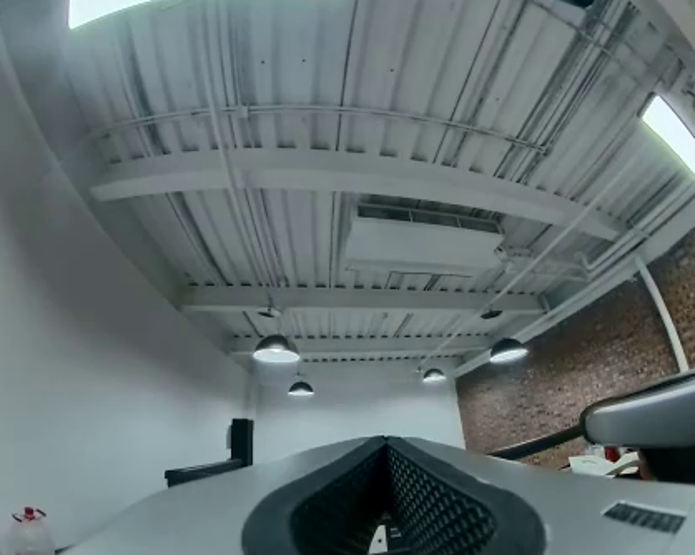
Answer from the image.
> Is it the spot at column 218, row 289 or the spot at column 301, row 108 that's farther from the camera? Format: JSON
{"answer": "spot at column 218, row 289"}
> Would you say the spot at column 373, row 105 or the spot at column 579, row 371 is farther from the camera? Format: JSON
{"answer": "spot at column 579, row 371"}
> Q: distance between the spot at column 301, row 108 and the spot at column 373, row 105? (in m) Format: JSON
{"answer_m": 0.48}
